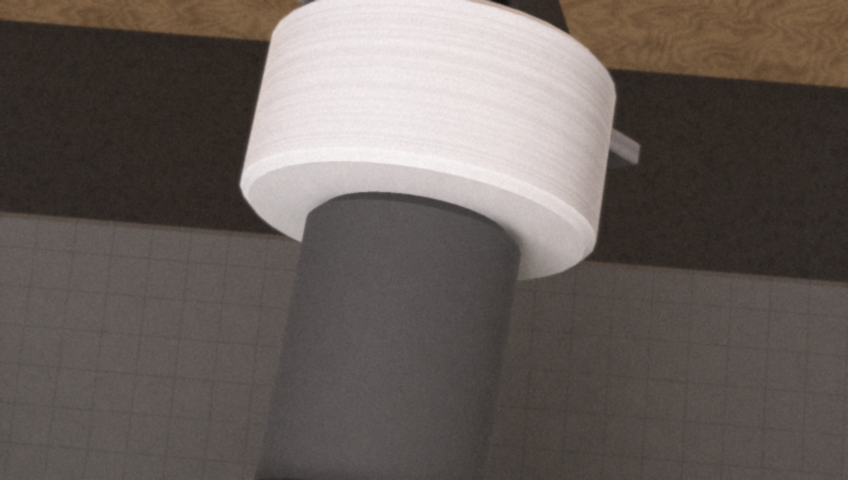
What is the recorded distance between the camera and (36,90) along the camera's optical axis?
1307 mm

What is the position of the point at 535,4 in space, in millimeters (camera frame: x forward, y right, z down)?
(351, 26, -55)

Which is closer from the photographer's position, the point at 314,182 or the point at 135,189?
the point at 314,182

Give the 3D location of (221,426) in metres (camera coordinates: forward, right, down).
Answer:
(0.455, -0.061, 0.057)

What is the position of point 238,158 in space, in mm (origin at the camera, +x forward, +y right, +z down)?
(1295, -160, -70)

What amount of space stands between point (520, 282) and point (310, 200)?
143 millimetres

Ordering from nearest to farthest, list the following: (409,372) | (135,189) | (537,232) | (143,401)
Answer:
(409,372) → (537,232) → (143,401) → (135,189)

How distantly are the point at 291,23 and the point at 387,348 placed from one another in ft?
0.249

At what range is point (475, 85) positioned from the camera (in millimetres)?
305

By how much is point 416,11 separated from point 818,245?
102.5 centimetres

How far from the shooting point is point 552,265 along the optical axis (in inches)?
13.65

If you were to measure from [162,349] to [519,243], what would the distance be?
0.537ft

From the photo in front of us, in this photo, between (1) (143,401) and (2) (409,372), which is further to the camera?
(1) (143,401)

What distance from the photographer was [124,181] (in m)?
1.292

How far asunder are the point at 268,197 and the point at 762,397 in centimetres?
19.2

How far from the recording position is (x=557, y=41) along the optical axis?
31.6 cm

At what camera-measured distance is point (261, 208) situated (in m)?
0.342

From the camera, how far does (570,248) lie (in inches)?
13.10

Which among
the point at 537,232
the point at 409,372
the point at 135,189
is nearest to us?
the point at 409,372

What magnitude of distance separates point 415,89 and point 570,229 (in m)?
0.047

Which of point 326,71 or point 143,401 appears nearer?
point 326,71

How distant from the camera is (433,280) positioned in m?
0.308

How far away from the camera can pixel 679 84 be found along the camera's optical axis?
130.1 cm
